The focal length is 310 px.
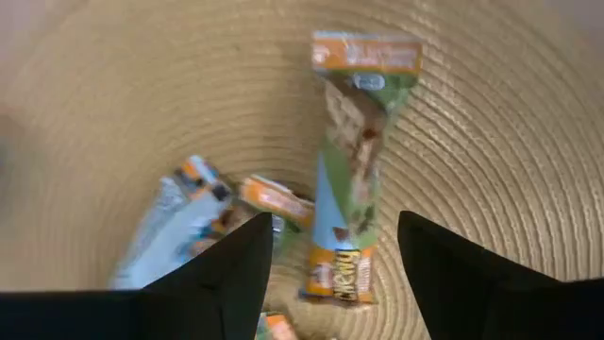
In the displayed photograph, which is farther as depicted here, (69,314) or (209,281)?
(209,281)

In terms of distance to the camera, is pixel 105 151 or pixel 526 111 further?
pixel 105 151

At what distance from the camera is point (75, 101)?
15.4 cm

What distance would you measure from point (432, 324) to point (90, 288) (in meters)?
0.20

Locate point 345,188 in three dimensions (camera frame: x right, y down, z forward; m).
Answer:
(0.018, 0.008, 0.137)

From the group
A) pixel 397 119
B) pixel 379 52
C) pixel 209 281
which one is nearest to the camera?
pixel 209 281

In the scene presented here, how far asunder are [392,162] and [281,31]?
79 millimetres

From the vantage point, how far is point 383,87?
124mm

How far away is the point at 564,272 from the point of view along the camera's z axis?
0.502 ft

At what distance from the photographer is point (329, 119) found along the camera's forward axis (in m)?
0.13

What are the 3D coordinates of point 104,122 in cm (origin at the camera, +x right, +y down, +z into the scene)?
(-10.3, -2.5, 15.5)

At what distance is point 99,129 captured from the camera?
15.7cm

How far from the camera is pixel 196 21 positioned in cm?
13.8

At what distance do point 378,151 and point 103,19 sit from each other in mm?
142

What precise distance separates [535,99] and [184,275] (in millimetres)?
154

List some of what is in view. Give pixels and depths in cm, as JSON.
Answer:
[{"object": "green-and-orange bar", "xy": [349, 165], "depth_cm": 13.4}]

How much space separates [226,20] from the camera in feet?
0.45

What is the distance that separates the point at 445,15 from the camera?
0.13 meters
